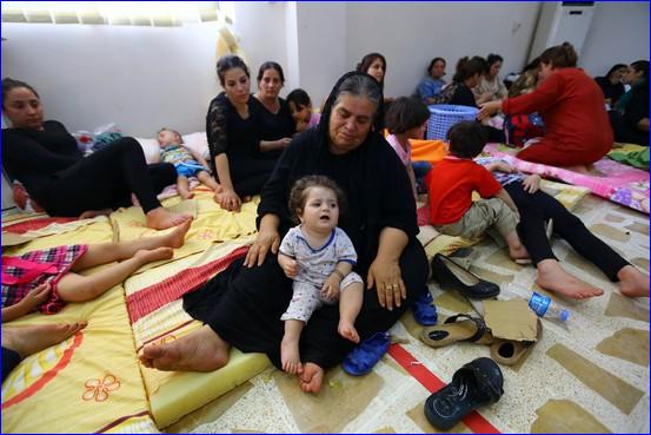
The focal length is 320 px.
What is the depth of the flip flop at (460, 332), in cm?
113.5
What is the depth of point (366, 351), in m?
1.05
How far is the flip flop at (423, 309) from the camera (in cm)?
124.2
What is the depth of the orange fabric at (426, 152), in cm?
265.8
